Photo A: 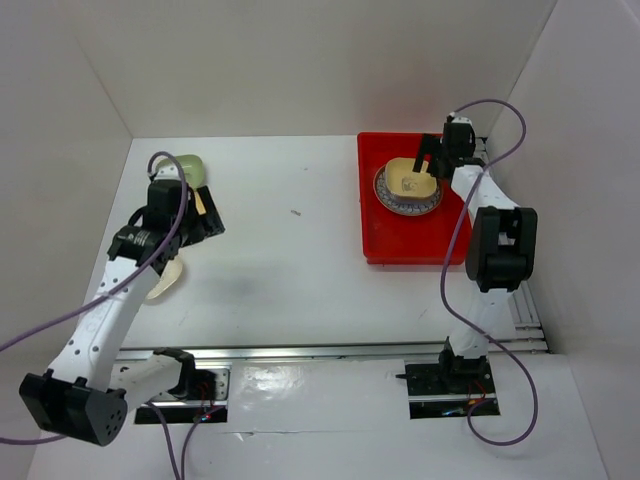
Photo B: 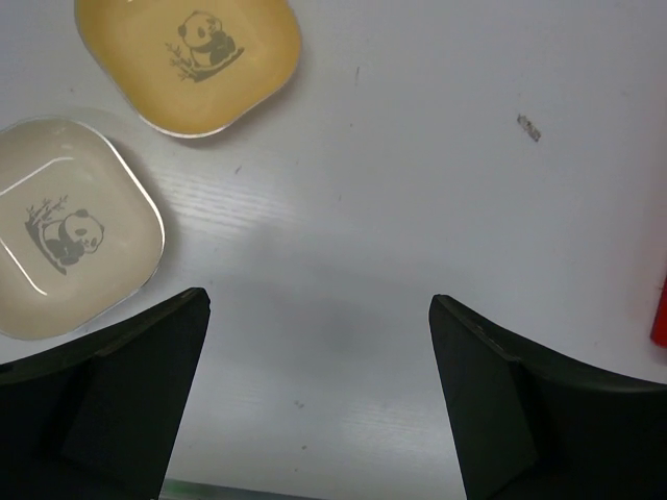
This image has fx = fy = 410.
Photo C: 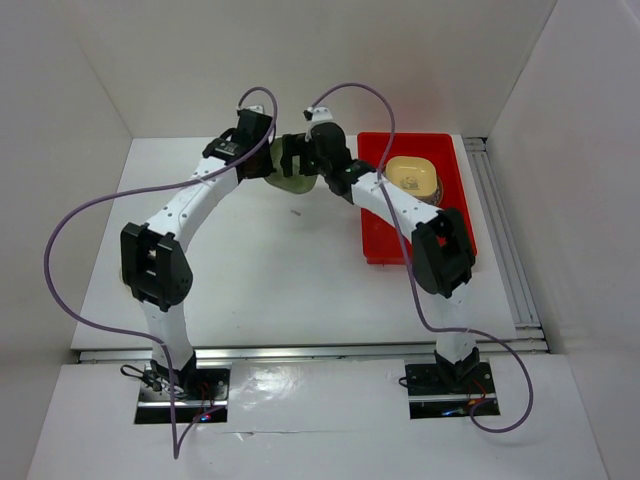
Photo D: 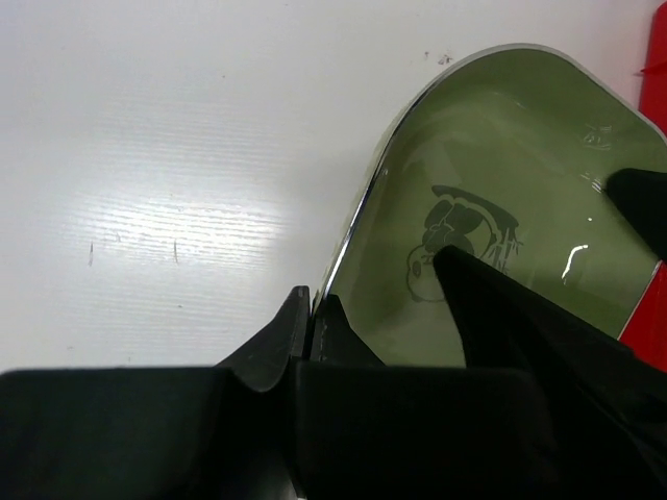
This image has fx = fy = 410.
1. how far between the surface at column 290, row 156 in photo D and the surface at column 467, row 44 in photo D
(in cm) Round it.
17 centimeters
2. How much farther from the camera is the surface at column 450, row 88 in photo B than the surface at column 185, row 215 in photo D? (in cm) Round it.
5 centimeters
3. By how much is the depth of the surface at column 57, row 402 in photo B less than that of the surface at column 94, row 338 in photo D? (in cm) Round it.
25 centimeters
